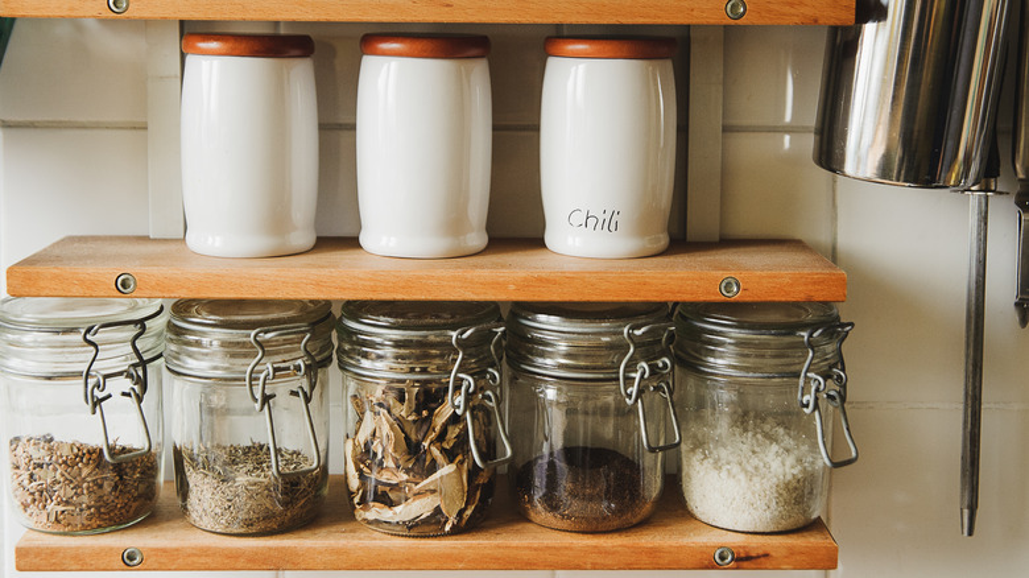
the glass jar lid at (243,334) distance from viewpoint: 84.3 cm.
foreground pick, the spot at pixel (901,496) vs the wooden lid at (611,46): The wooden lid at (611,46).
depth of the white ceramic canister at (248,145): 82.4 cm.
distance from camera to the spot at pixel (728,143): 91.8 cm.
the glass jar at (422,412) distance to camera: 83.8 cm.
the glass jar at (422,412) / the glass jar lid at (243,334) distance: 10.2 cm.
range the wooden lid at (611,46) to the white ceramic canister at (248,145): 19.0 cm.
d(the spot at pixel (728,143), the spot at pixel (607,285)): 15.4 cm.
